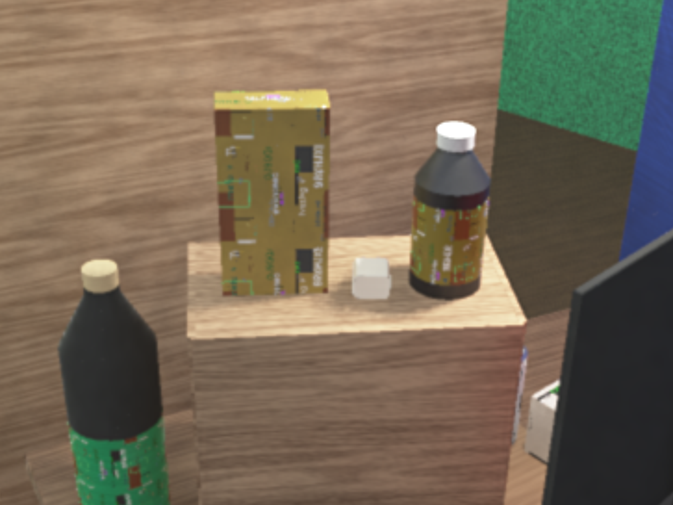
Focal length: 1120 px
Prompt: Which is further off, the point at <655, 181> or the point at <503, 478>? Use a full sentence.
Response: In terms of distance to the camera, between the point at <655, 181> and the point at <503, 478> the larger belongs to the point at <655, 181>.

Prompt: Find the depth of the bottle located at <449, 218>. Use a full sentence.
Response: The bottle located at <449, 218> has a depth from the camera of 92.1 centimeters.

Prompt: I'd like the distance from the camera to the point at <516, 483>. Use a full sentence.
Response: The distance from the camera to the point at <516, 483> comes out to 120.8 centimeters.

Prompt: I need the actual distance from the box located at <273, 190> to the bottle located at <449, 218>, not the on-screen one. Use a full sentence.
Response: The bottle located at <449, 218> lies at a distance from the box located at <273, 190> of about 14.5 centimeters.

Prompt: Is the box located at <273, 190> or is the point at <50, 229> the farther one from the camera? Use a full sentence.
Response: In this photo, of the box located at <273, 190> and the point at <50, 229>, the more distant one is the point at <50, 229>.

Prompt: Guess how far the point at <531, 379> is from the lens. Use a full sentence.
Response: The photo places the point at <531, 379> at a depth of 138.5 centimeters.

Prompt: the depth at the point at <306, 164>? Use a full sentence.
Response: The point at <306, 164> sits 90.6 centimeters from the camera.

